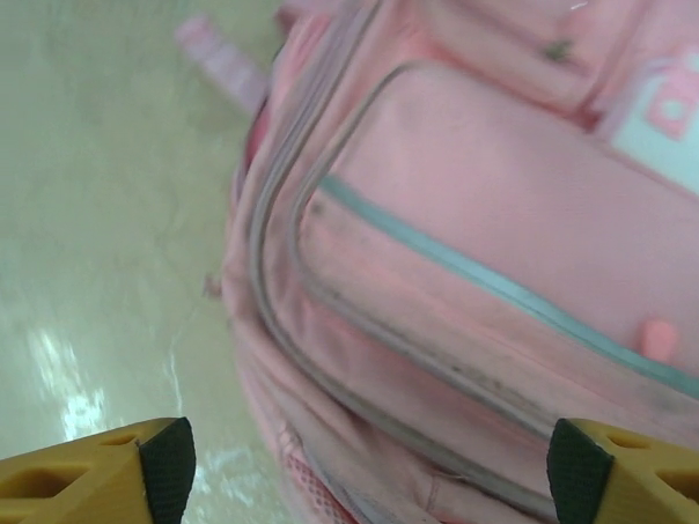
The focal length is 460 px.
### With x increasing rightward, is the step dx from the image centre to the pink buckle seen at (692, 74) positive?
yes

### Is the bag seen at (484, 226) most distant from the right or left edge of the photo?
left

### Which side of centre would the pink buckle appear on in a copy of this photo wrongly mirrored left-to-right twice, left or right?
right

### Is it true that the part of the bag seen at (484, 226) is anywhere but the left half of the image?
yes

